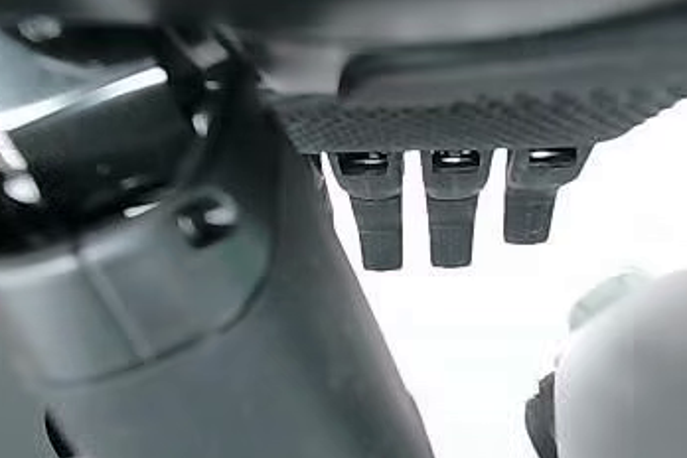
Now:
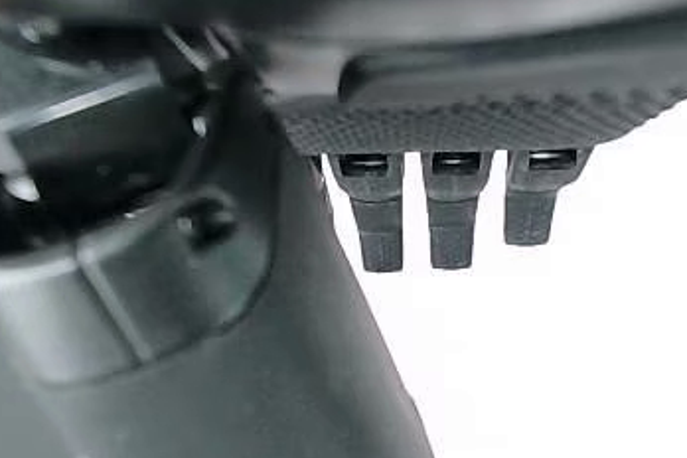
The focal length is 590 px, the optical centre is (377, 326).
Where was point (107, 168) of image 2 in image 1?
on the gripper
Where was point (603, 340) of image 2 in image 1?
[446, 337]
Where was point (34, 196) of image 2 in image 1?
on the gripper
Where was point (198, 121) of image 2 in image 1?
on the gripper
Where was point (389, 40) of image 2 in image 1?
on the gripper
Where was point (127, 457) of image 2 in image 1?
on the gripper
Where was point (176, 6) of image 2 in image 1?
on the gripper
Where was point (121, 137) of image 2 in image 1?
on the gripper
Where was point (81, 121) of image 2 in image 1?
on the gripper
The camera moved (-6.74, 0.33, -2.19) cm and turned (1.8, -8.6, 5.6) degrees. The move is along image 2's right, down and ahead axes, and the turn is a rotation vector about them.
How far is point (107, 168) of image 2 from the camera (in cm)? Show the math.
Same point in image 1: it moves with the camera, so can't triangulate
Estimated depth ≈ 5.8 cm
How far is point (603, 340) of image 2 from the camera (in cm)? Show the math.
Same point in image 1: (446, 337)
Lens distortion: small
Corrected for the turn = (446, 337) rotated by (-1.8, 8.6, -5.6) degrees = (540, 345)
Disparity in x = 540 − 603 = -63 px
Pixels from centre = 540 − 377 = 163 px
Depth = (focal length × move right − pixels from centre × move ahead) ÷ disparity = (590 × (-6.74) − 163 × (-2.19)) ÷ (-63) = (-3976.6 − (-356.97)) ÷ (-63) = -3619.63 ÷ (-63) = 57.5 cm
